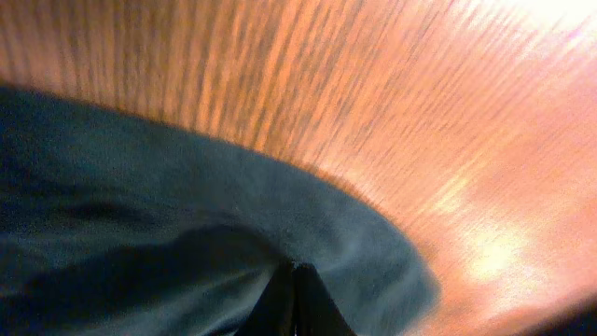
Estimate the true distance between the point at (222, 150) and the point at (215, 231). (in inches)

1.2 inches

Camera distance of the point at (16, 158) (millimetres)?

67 millimetres

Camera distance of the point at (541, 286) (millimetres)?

129 millimetres

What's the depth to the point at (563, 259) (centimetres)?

11.6 centimetres

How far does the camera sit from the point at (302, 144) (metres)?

0.072 metres

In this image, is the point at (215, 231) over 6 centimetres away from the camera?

yes

